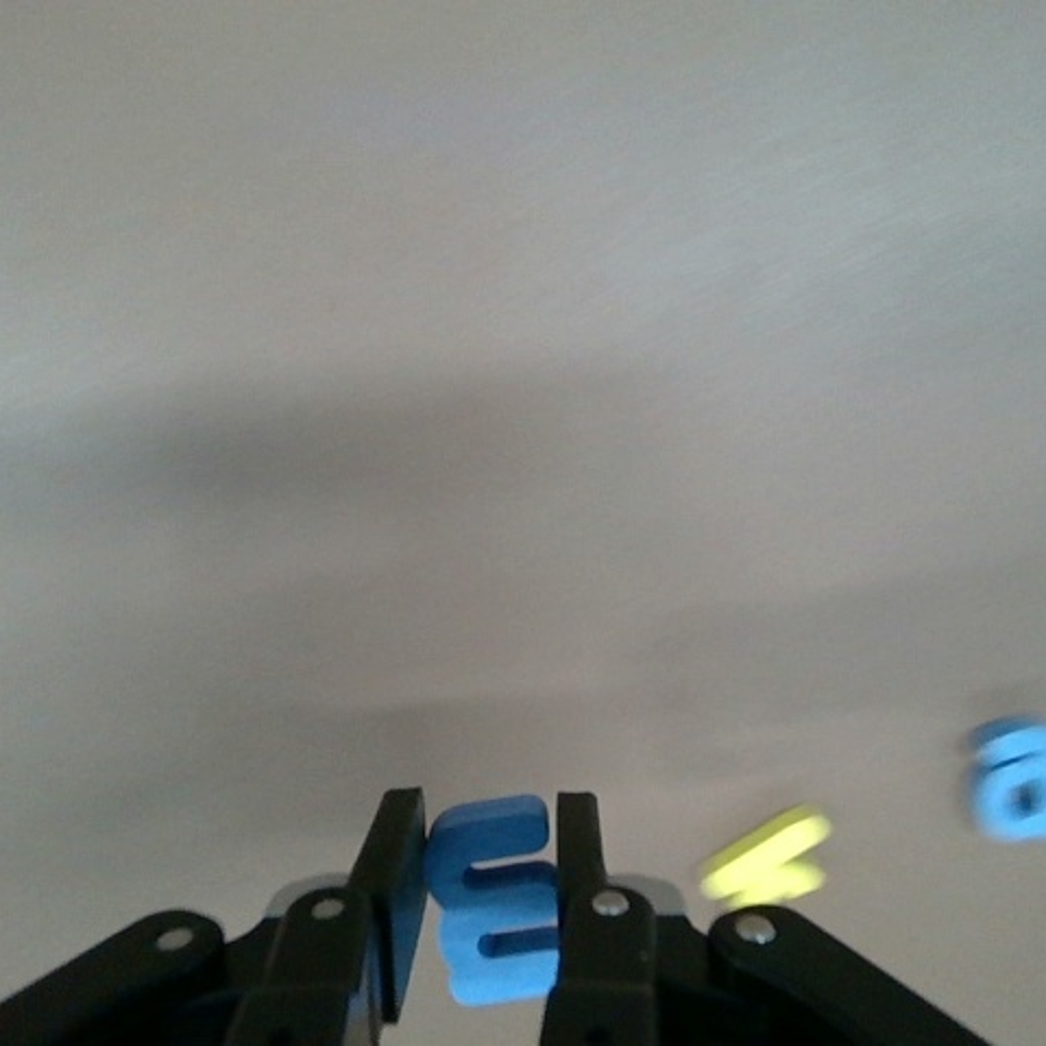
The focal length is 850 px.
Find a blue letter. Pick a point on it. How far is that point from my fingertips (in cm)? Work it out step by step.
Where the fingertips would meet: pixel (489, 833), depth ≈ 16.4 cm
Blue letter: pixel (491, 894), depth ≈ 14.6 cm
Ahead = object depth - fingertip depth = 14.6 - 16.4 = -1.8 cm
Right of the fingertips ≈ 0.1 cm
Down from the fingertips ≈ 0.4 cm
Total distance = √(ahead² + right² + down²) = √((-1.8)² + 0.1² + 0.4²) = 1.8 cm
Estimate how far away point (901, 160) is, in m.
0.203
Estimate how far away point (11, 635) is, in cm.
22.4
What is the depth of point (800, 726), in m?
0.235
